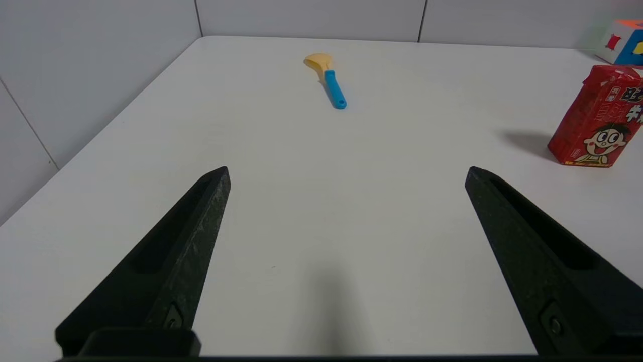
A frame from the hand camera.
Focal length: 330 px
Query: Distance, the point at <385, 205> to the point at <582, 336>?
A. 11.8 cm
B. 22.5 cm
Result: B. 22.5 cm
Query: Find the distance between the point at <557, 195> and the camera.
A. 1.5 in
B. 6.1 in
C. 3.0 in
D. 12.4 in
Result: D. 12.4 in
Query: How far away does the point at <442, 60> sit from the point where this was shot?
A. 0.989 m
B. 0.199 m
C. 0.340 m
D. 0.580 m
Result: D. 0.580 m
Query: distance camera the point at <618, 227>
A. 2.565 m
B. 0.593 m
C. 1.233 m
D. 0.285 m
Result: D. 0.285 m
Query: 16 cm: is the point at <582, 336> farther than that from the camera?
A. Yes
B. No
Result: B. No
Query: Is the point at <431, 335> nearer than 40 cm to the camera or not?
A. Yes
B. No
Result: A. Yes
